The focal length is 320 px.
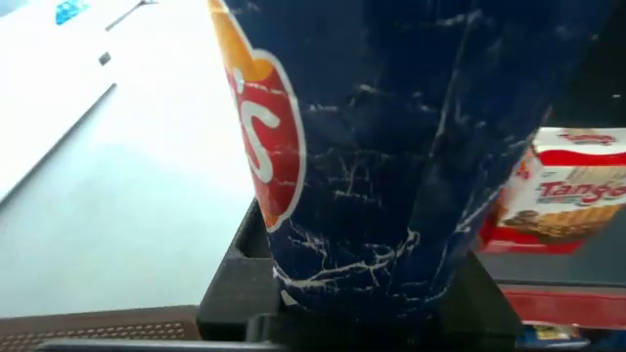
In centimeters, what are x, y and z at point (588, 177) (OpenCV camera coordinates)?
(22.9, -0.2, 26.1)

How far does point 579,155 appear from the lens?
0.832ft

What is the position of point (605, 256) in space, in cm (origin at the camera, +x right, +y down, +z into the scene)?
(33.6, 8.8, 36.1)

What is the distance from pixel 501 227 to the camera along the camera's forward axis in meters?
0.309

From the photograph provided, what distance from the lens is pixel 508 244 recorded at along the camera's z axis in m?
0.331

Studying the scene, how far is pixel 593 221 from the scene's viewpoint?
30.2 centimetres

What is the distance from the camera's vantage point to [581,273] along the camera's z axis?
343 millimetres

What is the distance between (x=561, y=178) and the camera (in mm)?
261

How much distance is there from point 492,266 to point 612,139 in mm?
156

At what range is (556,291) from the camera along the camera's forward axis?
0.329m

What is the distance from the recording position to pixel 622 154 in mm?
255

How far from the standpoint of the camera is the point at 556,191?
10.77 inches

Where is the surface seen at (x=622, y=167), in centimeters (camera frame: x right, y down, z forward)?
(25.1, -1.0, 25.6)

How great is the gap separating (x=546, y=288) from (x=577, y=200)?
0.346 feet
